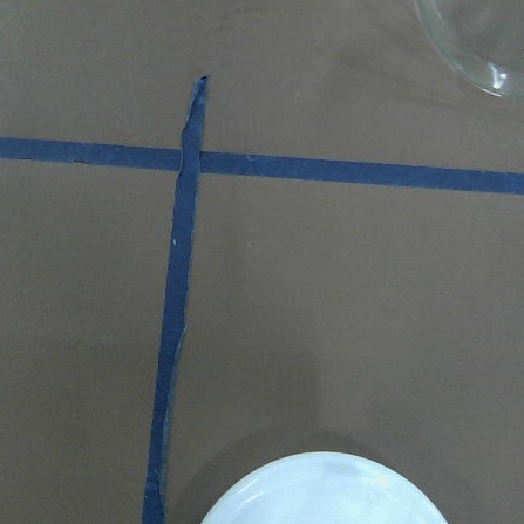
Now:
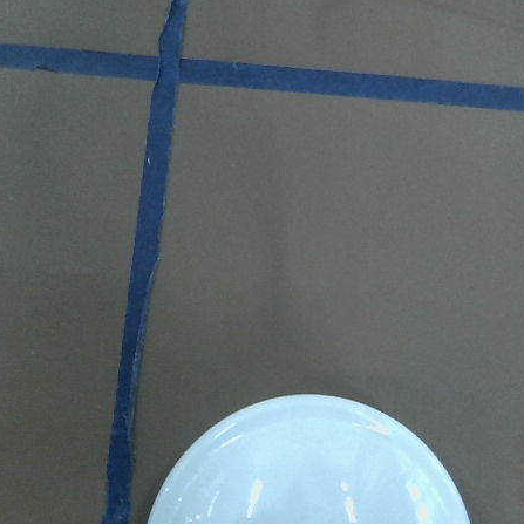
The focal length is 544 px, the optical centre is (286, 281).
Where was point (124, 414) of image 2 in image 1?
[156, 470]
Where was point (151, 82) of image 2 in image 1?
[176, 172]
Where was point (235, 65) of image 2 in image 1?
[249, 156]
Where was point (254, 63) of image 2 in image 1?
[266, 155]
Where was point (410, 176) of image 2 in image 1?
[405, 252]
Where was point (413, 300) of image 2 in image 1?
[410, 362]
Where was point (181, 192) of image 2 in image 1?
[203, 270]
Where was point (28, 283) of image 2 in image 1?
[69, 353]
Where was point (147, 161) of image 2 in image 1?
[173, 242]
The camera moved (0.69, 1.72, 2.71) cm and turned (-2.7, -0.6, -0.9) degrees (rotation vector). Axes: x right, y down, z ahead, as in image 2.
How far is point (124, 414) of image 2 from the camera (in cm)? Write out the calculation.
Match in image 1: (156, 470)
Lens distortion: small
With the camera's turn undone = (156, 470) rotated by (2.7, 0.6, 0.9) degrees = (161, 439)
Shift in x = 161 - 124 = 37 px
Pixels from centre = 161 - 286 = -125 px
Depth = (focal length × move right - pixels from centre × move ahead) / shift = (544 × 0.69 - (-125) × 2.71) / 37 = (375.36 - (-338.75)) / 37 = 714.11 / 37 = 19.3 cm
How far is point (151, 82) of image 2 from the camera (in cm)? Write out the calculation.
Match in image 1: (176, 172)
Lens distortion: small
With the camera's turn undone = (176, 172) rotated by (2.7, 0.6, 0.9) degrees = (183, 144)
Shift in y = 144 - 82 = 62 px
Pixels from centre = 144 - 281 = -137 px
Depth = (focal length × move down - pixels from centre × move ahead) / shift = (544 × 1.72 - (-137) × 2.71) / 62 = (935.68 - (-371.27)) / 62 = 1306.95 / 62 = 21.1 cm
